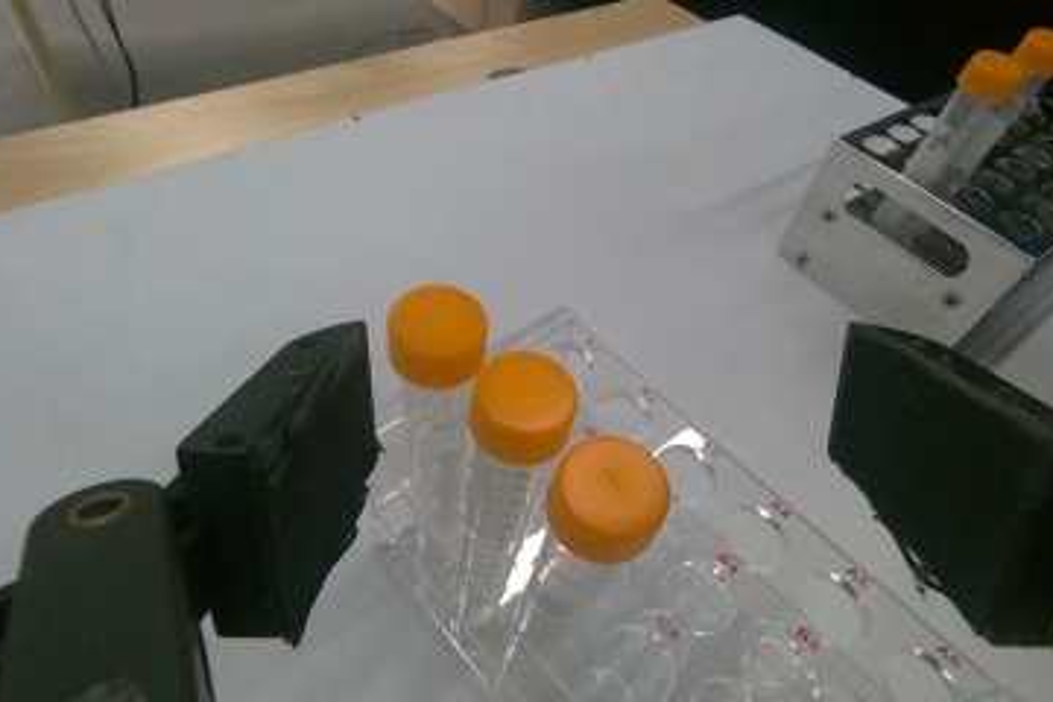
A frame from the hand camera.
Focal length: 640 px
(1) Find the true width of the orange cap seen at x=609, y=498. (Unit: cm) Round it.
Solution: 2
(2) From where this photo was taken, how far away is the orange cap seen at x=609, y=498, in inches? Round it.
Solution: 4
